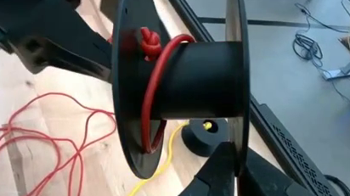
### Q: Based on the wrist camera image, which vertical direction must the end effector shift to point directly at the black reel located at (192, 74)? Reply in plain English.
Head up to aim at the black reel located at (192, 74).

### How far laterally do the gripper fingers have to travel to be aligned with the black reel located at (192, 74) (inches)? Reply in plain English.
Something like 0.7 in to the left.

